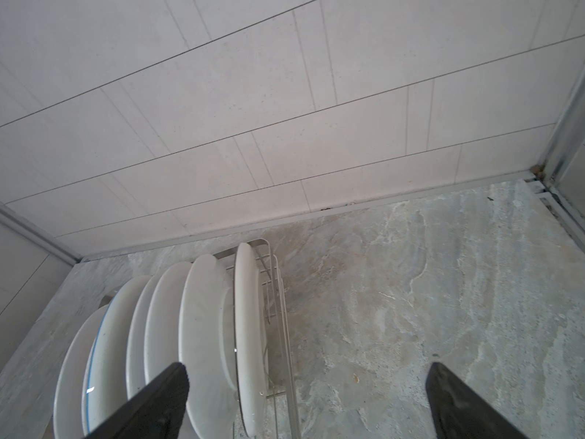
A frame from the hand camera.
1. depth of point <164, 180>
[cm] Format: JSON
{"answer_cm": 55.8}
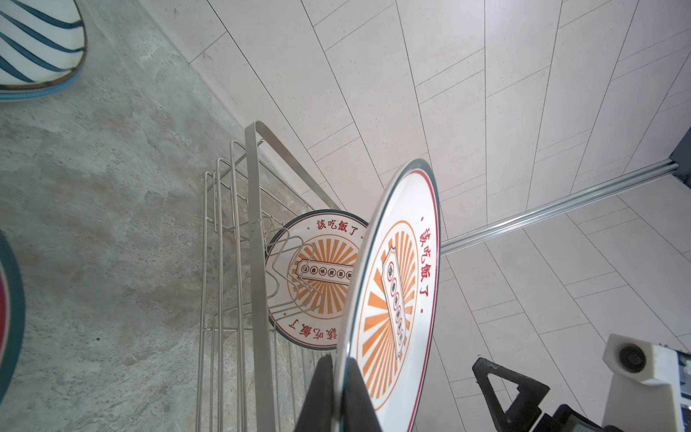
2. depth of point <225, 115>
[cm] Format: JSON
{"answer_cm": 42.3}
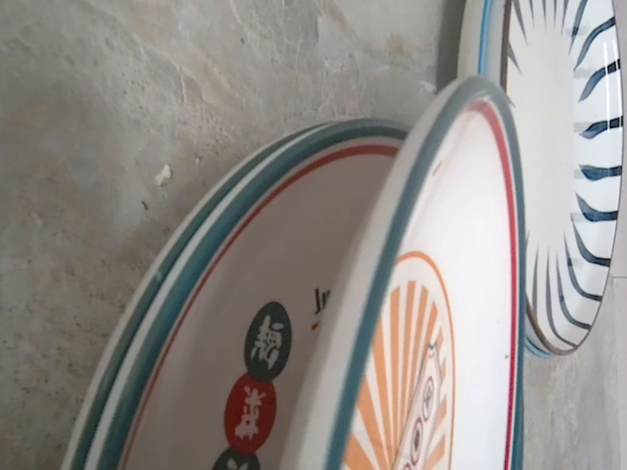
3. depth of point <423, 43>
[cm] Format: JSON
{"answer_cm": 23.7}
